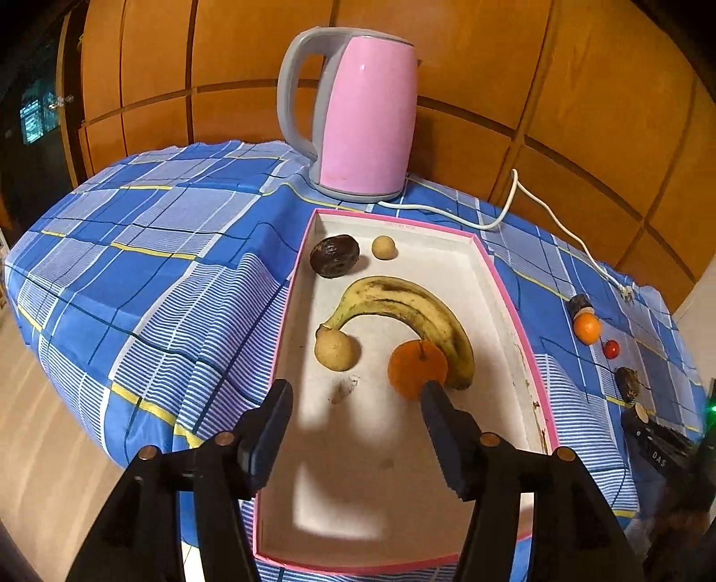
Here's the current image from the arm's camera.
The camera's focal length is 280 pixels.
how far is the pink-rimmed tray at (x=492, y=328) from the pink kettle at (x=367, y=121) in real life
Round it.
27 cm
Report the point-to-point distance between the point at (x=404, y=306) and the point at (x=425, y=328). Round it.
2 cm
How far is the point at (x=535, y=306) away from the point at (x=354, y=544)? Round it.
31 cm
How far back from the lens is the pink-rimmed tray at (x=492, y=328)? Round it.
24 cm
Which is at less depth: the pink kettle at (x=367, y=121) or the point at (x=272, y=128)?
the pink kettle at (x=367, y=121)
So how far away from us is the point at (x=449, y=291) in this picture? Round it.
26 cm
